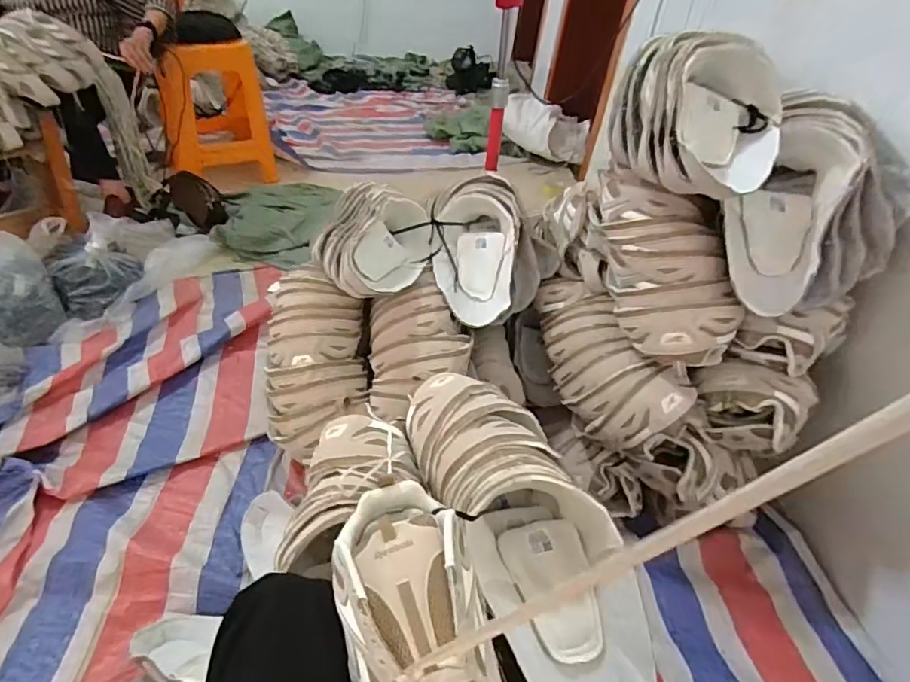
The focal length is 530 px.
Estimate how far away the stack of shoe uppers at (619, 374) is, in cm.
85.9
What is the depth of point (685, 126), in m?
0.63
